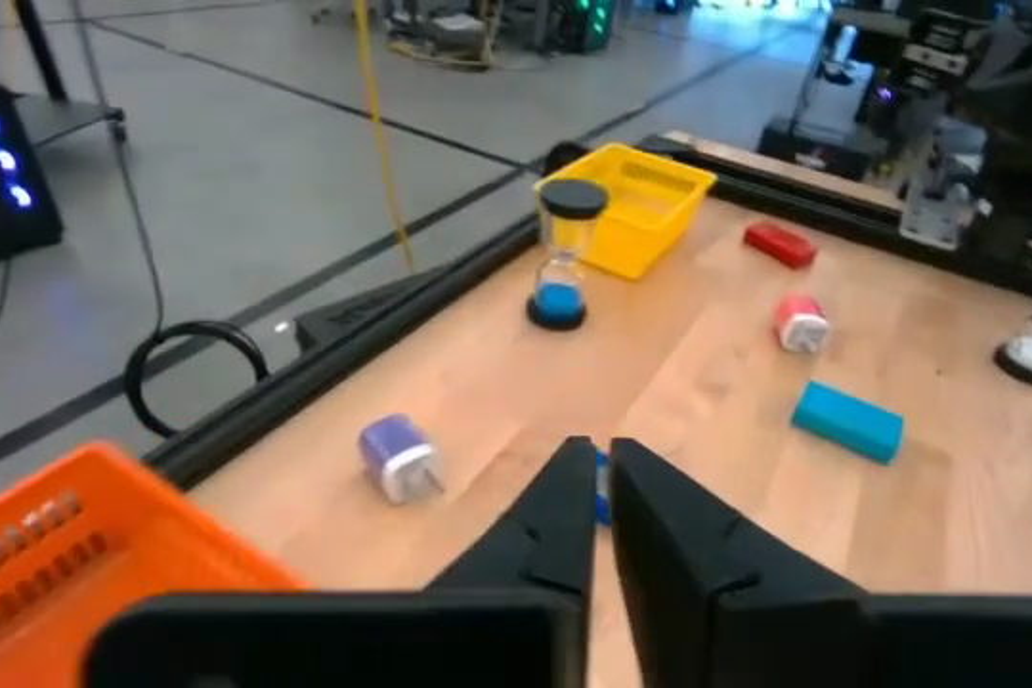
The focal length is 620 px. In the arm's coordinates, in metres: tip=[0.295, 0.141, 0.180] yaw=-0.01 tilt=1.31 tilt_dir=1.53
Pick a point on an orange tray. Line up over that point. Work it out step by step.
Orange tray: pixel (90, 541)
Going straight down, the gripper lands: below the picture
Offset right in the picture ≈ -0.193 m
Offset up in the picture ≈ 0.093 m
Picture right, in the arm's axes = (cos(yaw), sin(yaw)) = (cos(-0.01), sin(-0.01)) = (1.000, -0.010)
Picture up, in the arm's axes = (-sin(yaw), cos(yaw)) = (0.010, 1.000)
Move = offset right * picture right + offset up * picture up = -0.193 * (1.000, -0.010) + 0.093 * (0.010, 1.000) = (-0.192, 0.095) m
New position = tip + move = (0.295, 0.141) + (-0.192, 0.095) = (0.103, 0.236) m
Distance to move = sqrt((-0.192)^2 + 0.095^2) = 0.214 m
Lined up before moving (within 0.02 m)? 0.214 >= 0.02, so no
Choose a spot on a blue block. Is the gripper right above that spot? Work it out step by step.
Blue block: pixel (834, 413)
Going straight down, the gripper lands: below the picture
Offset right in the picture ≈ 0.189 m
Offset up in the picture ≈ 0.216 m
Picture right, in the arm's axes = (cos(yaw), sin(yaw)) = (cos(-0.01), sin(-0.01)) = (1.000, -0.010)
Picture up, in the arm's axes = (-sin(yaw), cos(yaw)) = (0.010, 1.000)
Move = offset right * picture right + offset up * picture up = 0.189 * (1.000, -0.010) + 0.216 * (0.010, 1.000) = (0.191, 0.214) m
New position = tip + move = (0.295, 0.141) + (0.191, 0.214) = (0.486, 0.355) m
Distance to move = sqrt(0.191^2 + 0.214^2) = 0.287 m
Lined up (within 0.02 m)? 0.287 >= 0.02, so no
